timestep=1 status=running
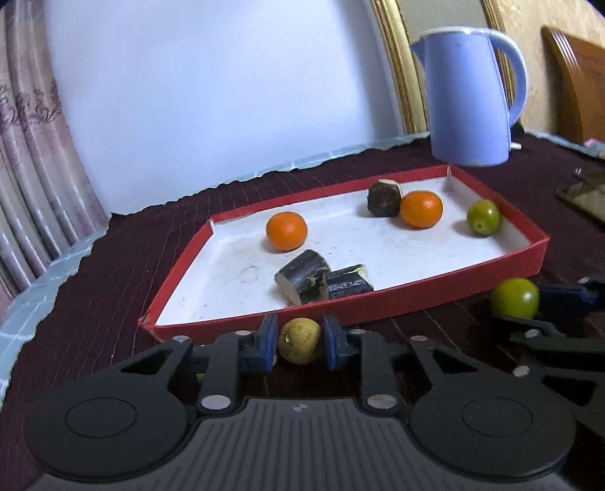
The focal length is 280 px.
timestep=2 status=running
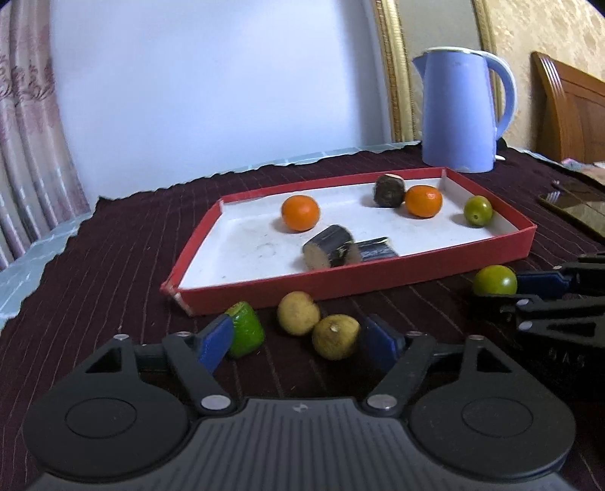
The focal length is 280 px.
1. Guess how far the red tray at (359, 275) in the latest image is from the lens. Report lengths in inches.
7.6 inches
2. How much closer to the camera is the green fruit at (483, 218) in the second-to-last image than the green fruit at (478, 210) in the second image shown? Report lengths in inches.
1.5 inches
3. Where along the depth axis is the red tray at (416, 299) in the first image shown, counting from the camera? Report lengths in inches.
6.8 inches
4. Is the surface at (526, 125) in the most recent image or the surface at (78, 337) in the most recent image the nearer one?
the surface at (78, 337) in the most recent image
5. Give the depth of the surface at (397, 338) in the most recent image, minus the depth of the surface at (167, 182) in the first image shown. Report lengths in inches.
-33.0 inches
